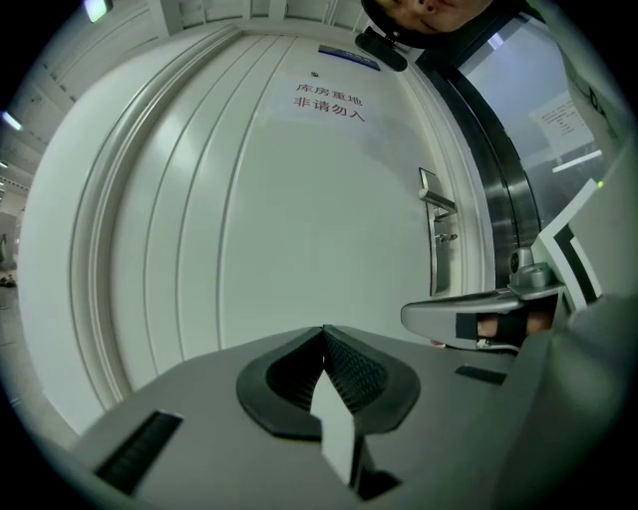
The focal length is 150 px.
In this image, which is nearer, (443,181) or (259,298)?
(259,298)

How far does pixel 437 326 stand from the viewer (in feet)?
0.30

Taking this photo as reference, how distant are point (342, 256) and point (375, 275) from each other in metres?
0.07

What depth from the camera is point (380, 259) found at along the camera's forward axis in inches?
10.89

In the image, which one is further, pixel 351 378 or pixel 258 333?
pixel 258 333

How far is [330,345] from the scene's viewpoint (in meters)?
0.09

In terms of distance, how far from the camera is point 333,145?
276mm

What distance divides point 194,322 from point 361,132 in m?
0.52

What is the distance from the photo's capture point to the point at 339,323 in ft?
0.81

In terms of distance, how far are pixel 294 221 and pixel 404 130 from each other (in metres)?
0.43

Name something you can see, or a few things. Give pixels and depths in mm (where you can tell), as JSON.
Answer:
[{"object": "sign", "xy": [328, 103]}, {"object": "handle", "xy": [437, 202], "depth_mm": 249}]

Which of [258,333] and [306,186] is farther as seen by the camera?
[306,186]

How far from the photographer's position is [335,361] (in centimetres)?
8.7

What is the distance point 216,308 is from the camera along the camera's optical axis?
20.6cm

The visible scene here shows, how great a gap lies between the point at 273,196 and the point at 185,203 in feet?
0.53

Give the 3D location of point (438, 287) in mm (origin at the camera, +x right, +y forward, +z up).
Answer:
(281, 300, -78)

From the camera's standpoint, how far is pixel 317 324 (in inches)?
9.43

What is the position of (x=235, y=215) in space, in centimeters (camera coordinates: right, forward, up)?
(-13.8, 22.5, 6.4)
